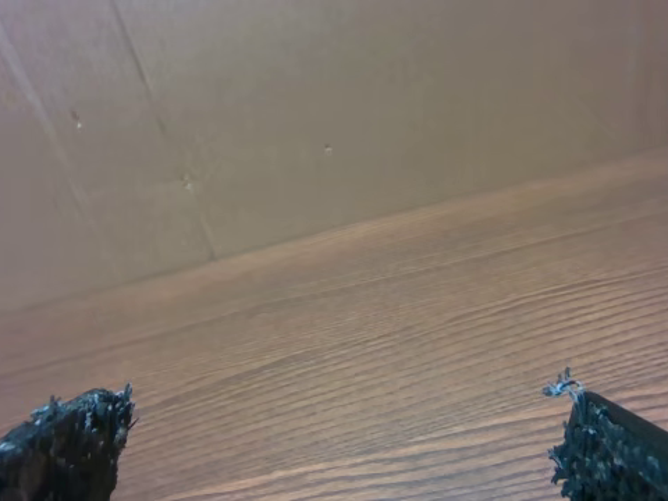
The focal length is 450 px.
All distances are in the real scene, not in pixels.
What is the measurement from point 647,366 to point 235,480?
0.289 m

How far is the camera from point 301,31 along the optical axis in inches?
20.89

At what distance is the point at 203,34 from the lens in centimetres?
52.9

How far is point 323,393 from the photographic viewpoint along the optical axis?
35.7 centimetres

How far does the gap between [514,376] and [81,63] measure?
1.877 ft

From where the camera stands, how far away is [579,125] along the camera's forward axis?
58.7cm

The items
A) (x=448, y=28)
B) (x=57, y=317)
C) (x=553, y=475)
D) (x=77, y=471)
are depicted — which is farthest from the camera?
(x=57, y=317)

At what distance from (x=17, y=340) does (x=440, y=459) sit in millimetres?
557

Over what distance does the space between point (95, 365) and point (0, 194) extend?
29.4cm

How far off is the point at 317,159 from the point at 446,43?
0.693ft

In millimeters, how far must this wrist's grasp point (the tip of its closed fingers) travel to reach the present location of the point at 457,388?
253

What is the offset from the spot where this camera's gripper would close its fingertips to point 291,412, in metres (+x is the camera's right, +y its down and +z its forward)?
(-0.035, 0.090, 0.253)

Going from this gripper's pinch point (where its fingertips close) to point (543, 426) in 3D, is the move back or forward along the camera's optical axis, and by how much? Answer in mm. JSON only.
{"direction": "forward", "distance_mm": 184}

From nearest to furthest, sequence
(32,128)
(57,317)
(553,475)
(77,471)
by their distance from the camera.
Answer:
1. (77,471)
2. (553,475)
3. (32,128)
4. (57,317)

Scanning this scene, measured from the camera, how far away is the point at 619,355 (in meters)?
0.311

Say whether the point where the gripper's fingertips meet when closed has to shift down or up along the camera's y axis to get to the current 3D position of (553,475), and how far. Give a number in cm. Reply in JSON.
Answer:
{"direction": "down", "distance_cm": 9.3}

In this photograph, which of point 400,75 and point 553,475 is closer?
point 553,475

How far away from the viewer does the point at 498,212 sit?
1.814ft

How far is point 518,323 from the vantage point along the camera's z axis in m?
0.368

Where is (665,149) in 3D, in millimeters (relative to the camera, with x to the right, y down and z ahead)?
(450, -137, 588)

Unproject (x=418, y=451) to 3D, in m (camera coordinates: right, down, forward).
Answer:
(0.054, 0.129, 0.287)

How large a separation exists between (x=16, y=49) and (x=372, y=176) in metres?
0.446

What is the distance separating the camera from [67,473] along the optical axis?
79 millimetres

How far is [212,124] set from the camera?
22.56 inches

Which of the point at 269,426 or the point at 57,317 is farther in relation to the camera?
the point at 57,317

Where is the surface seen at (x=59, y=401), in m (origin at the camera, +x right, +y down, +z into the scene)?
(-0.259, 0.142, 0.434)
